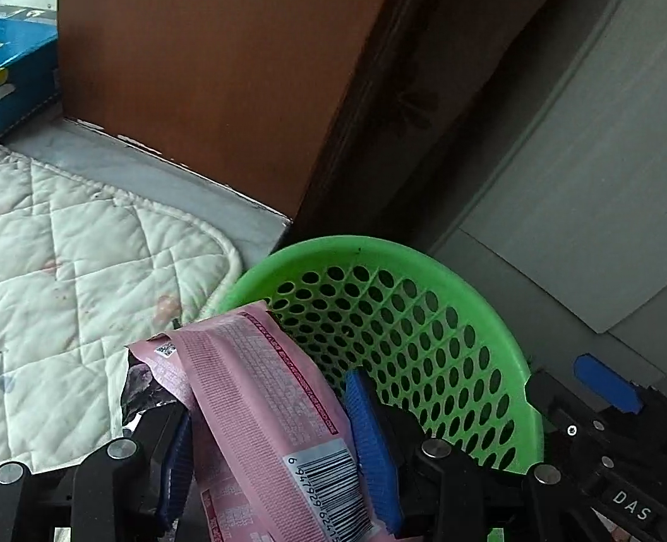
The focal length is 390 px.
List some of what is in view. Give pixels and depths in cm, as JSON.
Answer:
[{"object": "barcode", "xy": [332, 499], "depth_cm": 8.7}]

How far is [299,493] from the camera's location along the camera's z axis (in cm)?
8.5

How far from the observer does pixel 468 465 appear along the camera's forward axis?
0.075 m

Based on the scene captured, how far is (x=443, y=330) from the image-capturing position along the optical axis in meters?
0.340

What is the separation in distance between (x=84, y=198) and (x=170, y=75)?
0.132m

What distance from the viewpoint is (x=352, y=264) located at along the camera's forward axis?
11.99 inches

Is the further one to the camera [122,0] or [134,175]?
[134,175]

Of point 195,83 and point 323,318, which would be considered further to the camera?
point 323,318

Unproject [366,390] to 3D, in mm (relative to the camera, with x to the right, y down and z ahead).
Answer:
(10, 33, 106)

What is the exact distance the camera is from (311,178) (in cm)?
31.8

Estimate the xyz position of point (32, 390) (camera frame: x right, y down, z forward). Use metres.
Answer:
(-0.194, 0.079, 0.190)

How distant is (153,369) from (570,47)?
1.757 feet

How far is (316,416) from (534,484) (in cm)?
6.2

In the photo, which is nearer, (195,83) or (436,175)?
(195,83)

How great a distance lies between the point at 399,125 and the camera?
1.894ft

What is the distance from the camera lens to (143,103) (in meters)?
0.306

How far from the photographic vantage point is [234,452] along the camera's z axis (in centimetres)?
9.0

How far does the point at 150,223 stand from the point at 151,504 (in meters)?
0.277
